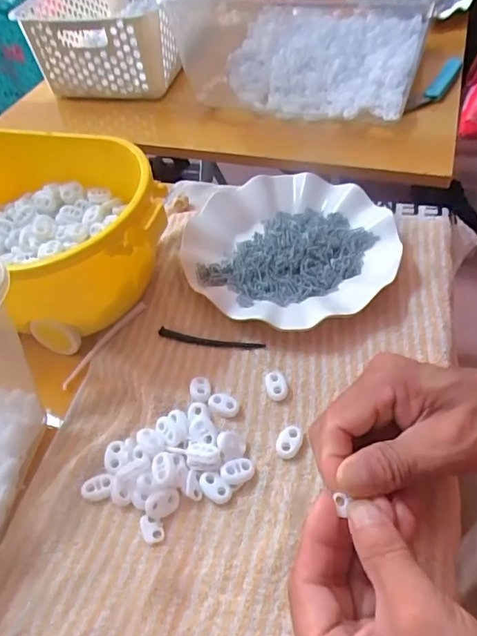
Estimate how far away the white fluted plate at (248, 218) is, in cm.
44.1
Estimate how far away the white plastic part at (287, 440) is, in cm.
32.9
